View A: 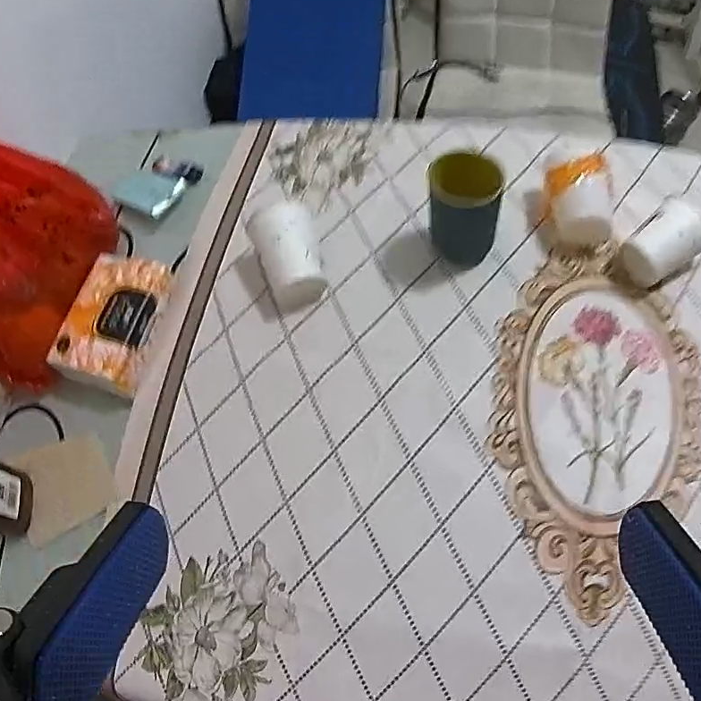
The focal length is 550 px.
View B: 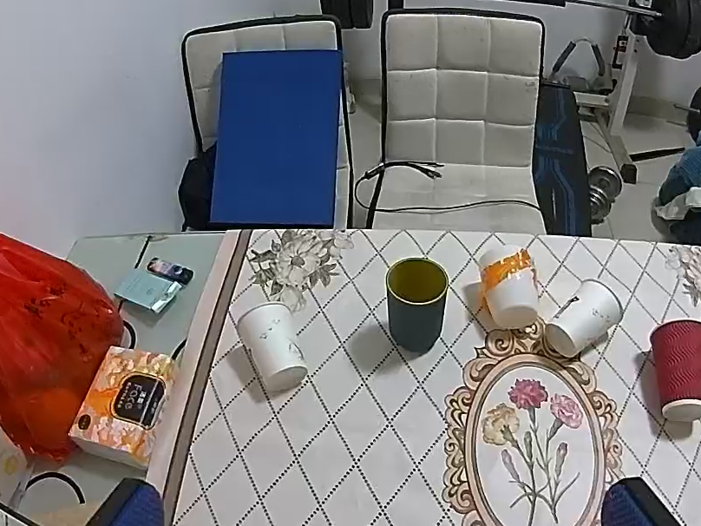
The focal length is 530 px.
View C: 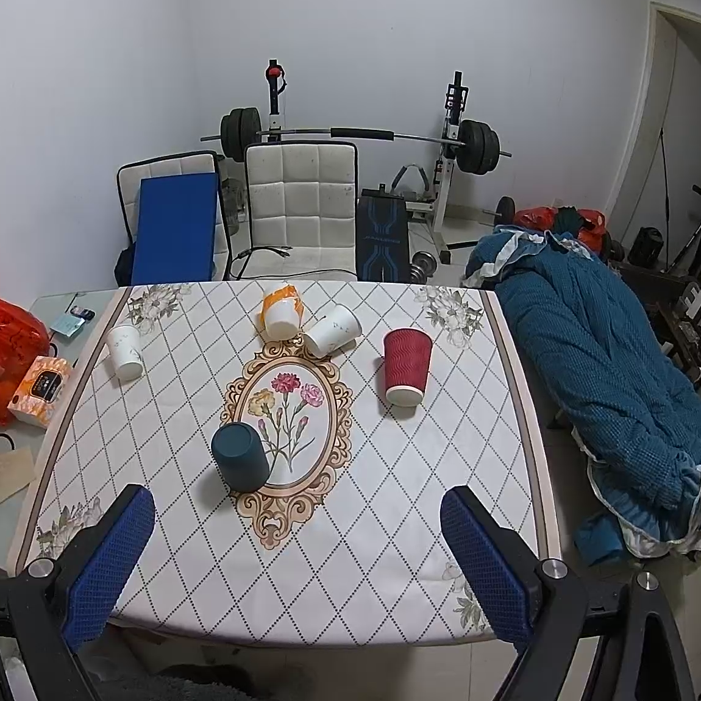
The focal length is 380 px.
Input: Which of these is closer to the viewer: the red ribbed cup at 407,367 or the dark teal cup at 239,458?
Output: The dark teal cup
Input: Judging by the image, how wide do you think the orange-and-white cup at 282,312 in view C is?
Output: 0.080 metres
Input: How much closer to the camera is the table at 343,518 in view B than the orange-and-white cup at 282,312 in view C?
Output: 0.115 metres
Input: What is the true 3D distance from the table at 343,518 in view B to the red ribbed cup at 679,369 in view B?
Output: 0.425 metres
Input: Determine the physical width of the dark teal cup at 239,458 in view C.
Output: 0.066 metres
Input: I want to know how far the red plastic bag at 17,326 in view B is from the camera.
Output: 0.522 metres
